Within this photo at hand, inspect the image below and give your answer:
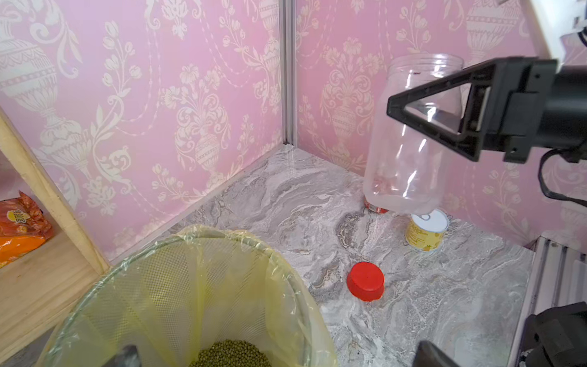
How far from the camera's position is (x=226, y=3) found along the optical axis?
650mm

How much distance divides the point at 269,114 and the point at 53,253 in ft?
2.193

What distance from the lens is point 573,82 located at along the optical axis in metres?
0.207

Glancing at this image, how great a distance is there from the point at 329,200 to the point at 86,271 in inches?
22.01

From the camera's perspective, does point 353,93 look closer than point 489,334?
No

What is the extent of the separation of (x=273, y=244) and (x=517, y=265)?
521 millimetres

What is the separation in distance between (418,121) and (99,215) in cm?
64.0

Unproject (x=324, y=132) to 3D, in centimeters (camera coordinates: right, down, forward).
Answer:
(9.9, -15.5, 92.4)

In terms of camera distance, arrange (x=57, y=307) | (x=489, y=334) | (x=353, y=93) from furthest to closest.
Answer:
(x=353, y=93), (x=489, y=334), (x=57, y=307)

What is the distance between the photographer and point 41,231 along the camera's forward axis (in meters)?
0.370

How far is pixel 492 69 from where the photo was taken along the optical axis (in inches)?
7.81

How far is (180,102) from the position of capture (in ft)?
2.111

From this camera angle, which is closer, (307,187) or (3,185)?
(3,185)

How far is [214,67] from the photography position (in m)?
0.685

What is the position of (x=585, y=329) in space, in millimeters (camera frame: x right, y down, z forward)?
(366, 174, 364)

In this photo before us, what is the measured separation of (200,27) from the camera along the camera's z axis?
2.031 ft

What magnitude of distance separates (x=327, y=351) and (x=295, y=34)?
0.797m

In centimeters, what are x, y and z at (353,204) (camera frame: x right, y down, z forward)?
(15.6, 5.4, 74.8)

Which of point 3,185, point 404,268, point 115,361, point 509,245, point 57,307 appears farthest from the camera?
point 509,245

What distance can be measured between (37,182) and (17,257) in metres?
0.206

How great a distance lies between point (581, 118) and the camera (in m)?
0.205

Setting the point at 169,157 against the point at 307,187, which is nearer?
the point at 169,157

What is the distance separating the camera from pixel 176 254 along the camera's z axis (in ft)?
1.049
